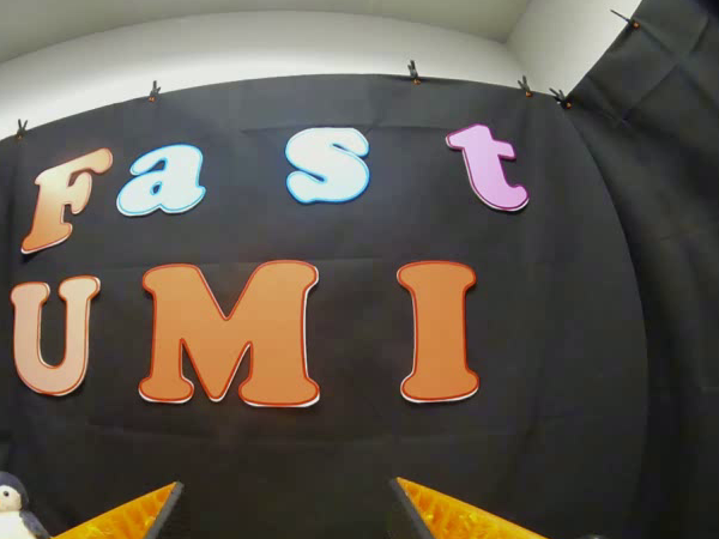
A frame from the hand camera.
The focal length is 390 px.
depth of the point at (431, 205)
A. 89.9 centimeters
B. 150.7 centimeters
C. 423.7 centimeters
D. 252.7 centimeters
A.
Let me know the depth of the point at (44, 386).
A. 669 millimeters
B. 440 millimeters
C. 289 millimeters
A.
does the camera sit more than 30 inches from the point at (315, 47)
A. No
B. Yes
B.
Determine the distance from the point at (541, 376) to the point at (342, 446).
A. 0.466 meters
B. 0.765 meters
A.
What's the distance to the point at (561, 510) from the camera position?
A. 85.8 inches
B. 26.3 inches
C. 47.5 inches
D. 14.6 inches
B.
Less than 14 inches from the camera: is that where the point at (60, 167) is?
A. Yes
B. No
B.
